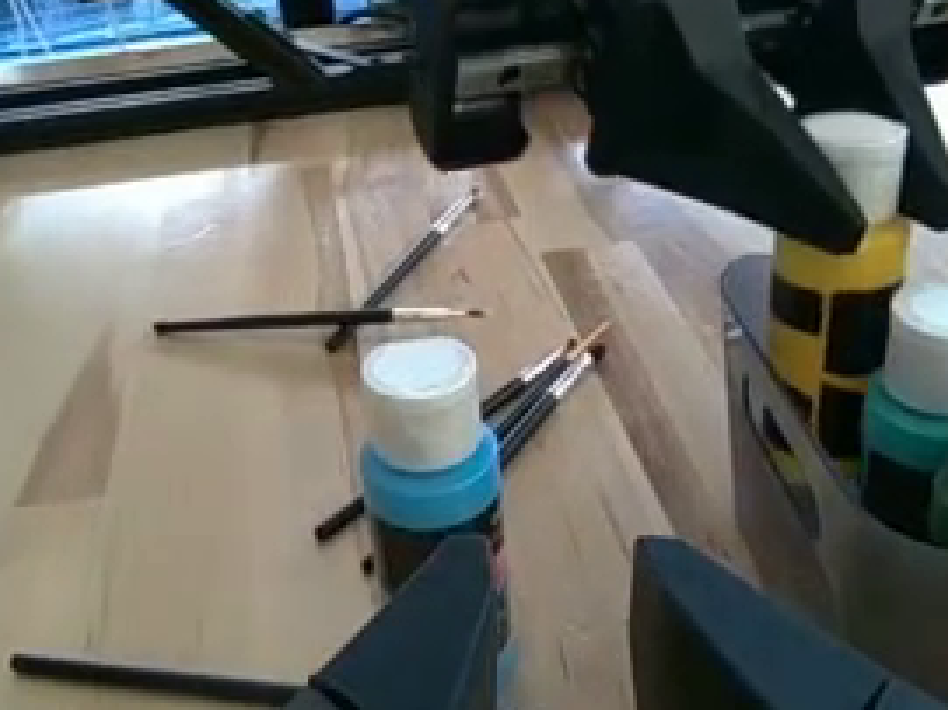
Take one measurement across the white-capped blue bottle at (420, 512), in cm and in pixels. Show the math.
True span ≈ 3.2 cm
Opposite edges: (367, 516), (500, 508)
Apparent span = √((500 - 367)² + (516 - 508)²) = 133 px
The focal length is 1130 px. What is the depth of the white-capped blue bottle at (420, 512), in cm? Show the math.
Depth = focal length · true span / apparent span = 1130 · 3.2 / 133 = 27.2 cm
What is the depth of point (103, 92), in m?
0.70
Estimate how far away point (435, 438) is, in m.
0.26
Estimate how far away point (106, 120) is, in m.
0.68
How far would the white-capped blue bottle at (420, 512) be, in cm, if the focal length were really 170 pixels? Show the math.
Depth = focal length · true span / apparent span = 170 · 3.2 / 133 = 4.1 cm
